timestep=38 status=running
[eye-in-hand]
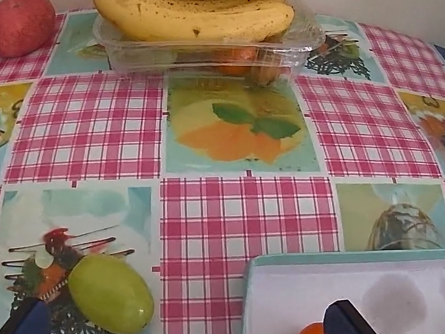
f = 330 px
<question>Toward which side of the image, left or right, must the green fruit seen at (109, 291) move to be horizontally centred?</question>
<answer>right</answer>
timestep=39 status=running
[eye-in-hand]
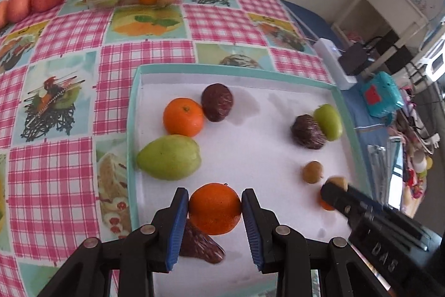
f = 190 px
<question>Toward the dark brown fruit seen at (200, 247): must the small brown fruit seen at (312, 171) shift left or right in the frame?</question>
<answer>left</answer>
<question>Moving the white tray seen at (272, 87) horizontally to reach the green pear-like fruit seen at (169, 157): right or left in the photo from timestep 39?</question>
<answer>left</answer>
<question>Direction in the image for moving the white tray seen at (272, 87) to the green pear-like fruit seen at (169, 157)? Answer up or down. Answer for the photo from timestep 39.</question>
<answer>down</answer>
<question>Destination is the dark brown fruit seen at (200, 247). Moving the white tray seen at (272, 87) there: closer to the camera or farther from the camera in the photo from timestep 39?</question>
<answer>closer</answer>
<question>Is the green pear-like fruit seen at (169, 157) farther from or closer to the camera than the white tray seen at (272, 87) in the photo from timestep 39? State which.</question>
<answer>closer</answer>
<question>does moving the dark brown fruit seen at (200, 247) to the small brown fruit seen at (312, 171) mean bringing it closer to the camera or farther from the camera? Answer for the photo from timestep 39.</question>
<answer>farther</answer>
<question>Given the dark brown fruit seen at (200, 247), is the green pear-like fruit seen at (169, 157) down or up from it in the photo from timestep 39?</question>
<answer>up</answer>
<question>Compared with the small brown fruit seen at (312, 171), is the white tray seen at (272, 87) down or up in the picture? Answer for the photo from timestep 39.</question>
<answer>up</answer>
